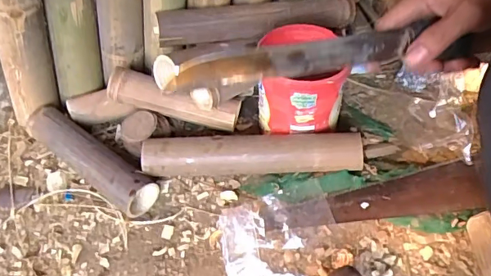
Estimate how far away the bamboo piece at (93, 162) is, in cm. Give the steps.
Edge pixels: (30, 116), (151, 207)
Physical span ≈ 24.0 cm
Span in pixels = √((151 - 30)² + (207 - 116)²) = 151 px
Focal length ≈ 460 px
Distance from the camera = focal length · physical span / span in pixels = 460 · 24.0 / 151 = 73.1 cm
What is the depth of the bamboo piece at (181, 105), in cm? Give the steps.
Edge pixels: (107, 81), (237, 117)
Physical span ≈ 22.2 cm
Span in pixels = √((237 - 107)² + (117 - 81)²) = 135 px
Distance from the camera = focal length · physical span / span in pixels = 460 · 22.2 / 135 = 75.6 cm
